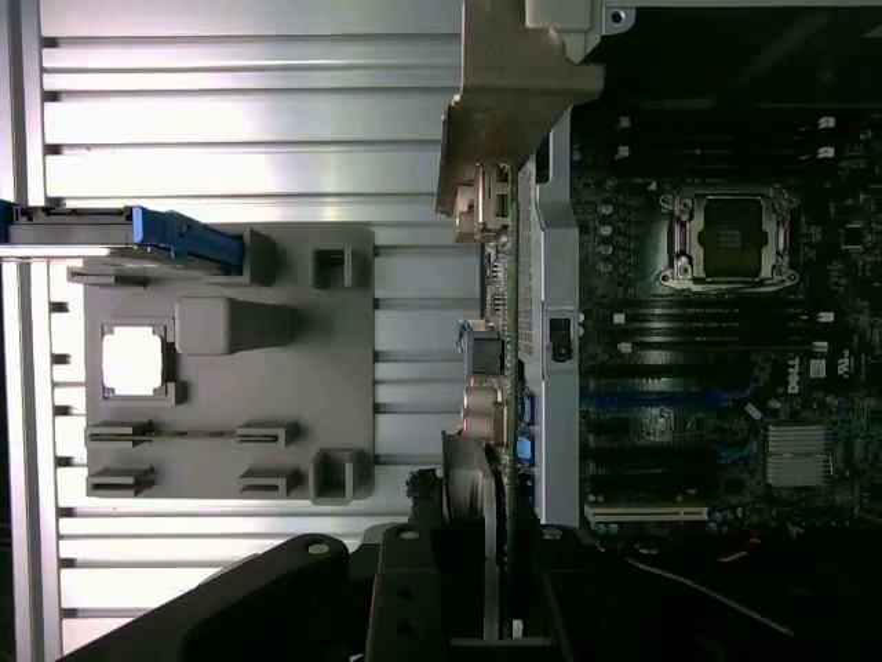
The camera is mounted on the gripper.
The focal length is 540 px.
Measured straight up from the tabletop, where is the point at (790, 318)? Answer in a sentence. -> The point at (790, 318) is 1.7 centimetres above the tabletop.
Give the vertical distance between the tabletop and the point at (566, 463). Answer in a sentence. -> The point at (566, 463) is 16.7 centimetres above the tabletop.
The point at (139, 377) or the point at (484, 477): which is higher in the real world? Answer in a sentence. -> The one that's higher is the point at (484, 477).
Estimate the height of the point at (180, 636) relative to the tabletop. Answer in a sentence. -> Measured up from the tabletop, the point at (180, 636) is at 34.0 centimetres.
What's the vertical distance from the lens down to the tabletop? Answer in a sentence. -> The camera is 41.2 centimetres above the tabletop.
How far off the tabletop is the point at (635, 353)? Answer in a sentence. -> Measured up from the tabletop, the point at (635, 353) is at 1.9 centimetres.
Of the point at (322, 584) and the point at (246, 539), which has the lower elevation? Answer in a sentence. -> The one that's lower is the point at (246, 539).
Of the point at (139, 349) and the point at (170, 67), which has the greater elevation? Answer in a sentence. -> Of the point at (139, 349) and the point at (170, 67), the point at (139, 349) is higher.
